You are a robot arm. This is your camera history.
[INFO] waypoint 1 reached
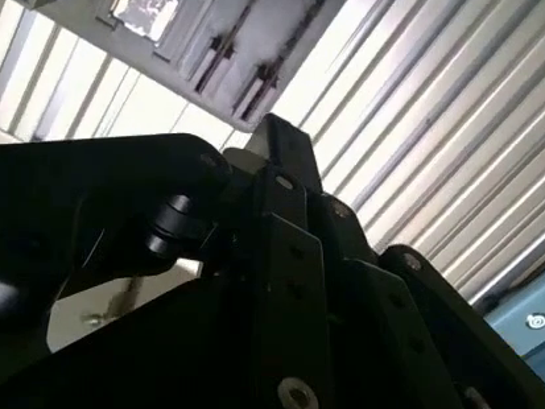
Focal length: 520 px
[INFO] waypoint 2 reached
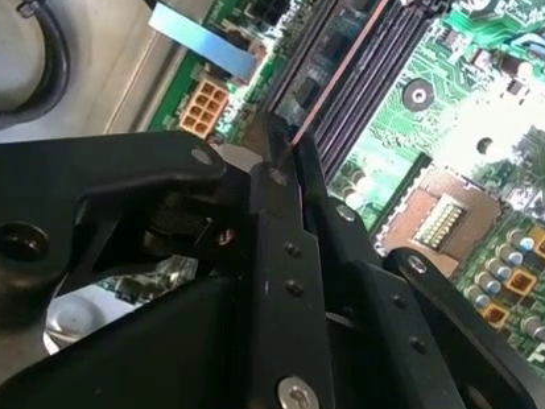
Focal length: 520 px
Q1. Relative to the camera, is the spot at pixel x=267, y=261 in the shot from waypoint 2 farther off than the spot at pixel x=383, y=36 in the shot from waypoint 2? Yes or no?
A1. no

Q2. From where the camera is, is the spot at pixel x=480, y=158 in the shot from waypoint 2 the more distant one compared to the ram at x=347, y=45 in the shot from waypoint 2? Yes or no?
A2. yes

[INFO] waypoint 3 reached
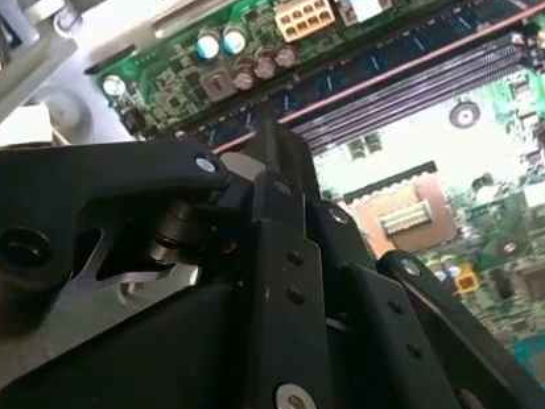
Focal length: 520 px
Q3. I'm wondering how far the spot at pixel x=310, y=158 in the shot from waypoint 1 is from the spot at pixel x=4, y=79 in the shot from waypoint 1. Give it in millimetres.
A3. roughly 311 mm

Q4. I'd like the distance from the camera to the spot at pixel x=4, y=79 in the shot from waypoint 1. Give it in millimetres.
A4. It's roughly 366 mm from the lens.

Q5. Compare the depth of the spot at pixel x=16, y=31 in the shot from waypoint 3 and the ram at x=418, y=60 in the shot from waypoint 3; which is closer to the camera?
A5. That's the ram at x=418, y=60 in the shot from waypoint 3.

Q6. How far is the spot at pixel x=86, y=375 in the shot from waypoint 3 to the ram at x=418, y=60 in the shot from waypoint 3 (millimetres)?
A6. About 134 mm.

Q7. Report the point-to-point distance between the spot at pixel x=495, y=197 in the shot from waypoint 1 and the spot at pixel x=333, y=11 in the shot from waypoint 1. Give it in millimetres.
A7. Around 195 mm.

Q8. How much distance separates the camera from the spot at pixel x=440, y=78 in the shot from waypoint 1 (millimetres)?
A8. It's roughly 358 mm from the lens.

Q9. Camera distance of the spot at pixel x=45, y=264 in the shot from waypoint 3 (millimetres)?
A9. 68 mm, roughly.

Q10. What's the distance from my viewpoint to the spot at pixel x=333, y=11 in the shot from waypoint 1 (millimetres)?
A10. Depth: 328 mm.

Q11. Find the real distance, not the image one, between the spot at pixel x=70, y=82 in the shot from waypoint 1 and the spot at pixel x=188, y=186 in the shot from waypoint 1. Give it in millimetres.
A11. About 301 mm, straight-line.

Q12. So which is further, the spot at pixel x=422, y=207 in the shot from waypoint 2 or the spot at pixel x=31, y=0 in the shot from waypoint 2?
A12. The spot at pixel x=422, y=207 in the shot from waypoint 2.

